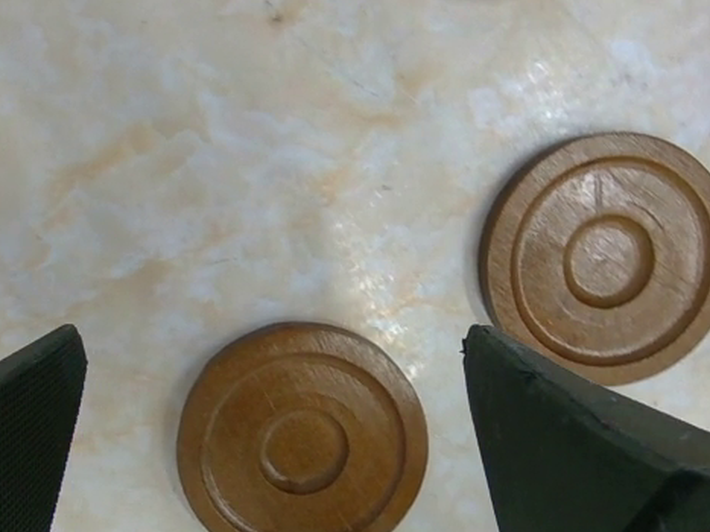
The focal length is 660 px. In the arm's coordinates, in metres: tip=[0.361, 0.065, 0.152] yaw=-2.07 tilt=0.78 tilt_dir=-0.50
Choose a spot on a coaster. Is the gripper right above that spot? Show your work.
Coaster: pixel (301, 432)
Where the gripper would land: (273, 277)
Error right in the image ≈ 0.013 m
Error up in the image ≈ -0.067 m
Image right, in the arm's axes = (cos(yaw), sin(yaw)) = (cos(-2.07), sin(-2.07)) = (-0.479, -0.878)
Image up, in the arm's axes = (-sin(yaw), cos(yaw)) = (0.878, -0.479)
Move = error right * image right + error up * image up = 0.013 * (-0.479, -0.878) + (-0.067) * (0.878, -0.479) = (-0.065, 0.021) m
New position = tip + move = (0.361, 0.065) + (-0.065, 0.021) = (0.296, 0.086) m
Distance to move = sqrt((-0.065)^2 + 0.021^2) = 0.068 m
Lined up (within 0.02 m)? 0.068 >= 0.02, so no
